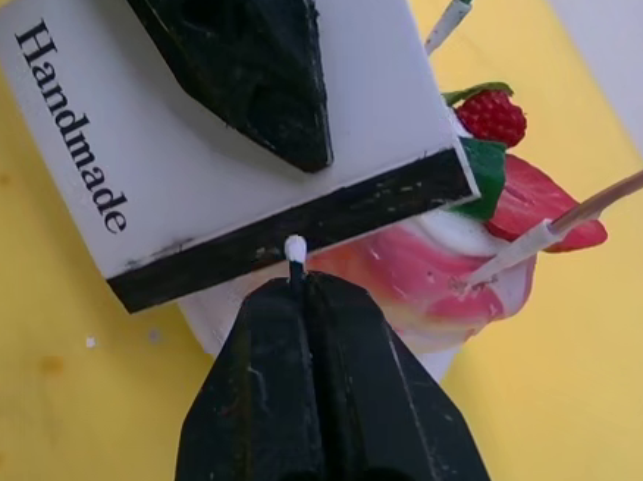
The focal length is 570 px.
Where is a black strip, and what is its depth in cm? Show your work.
Position in the image: (429, 184)
Endpoints: (118, 296), (463, 171)
Apparent size = sqrt((463 - 118)^2 + (296 - 171)^2) = 367 px
Real size: about 8.2 cm
Distance = focal length * real size / apparent size = 570 * 8.2 / 367 = 12.7 cm
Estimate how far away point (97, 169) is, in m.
0.126
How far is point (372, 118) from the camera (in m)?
0.111
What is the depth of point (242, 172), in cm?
11.7
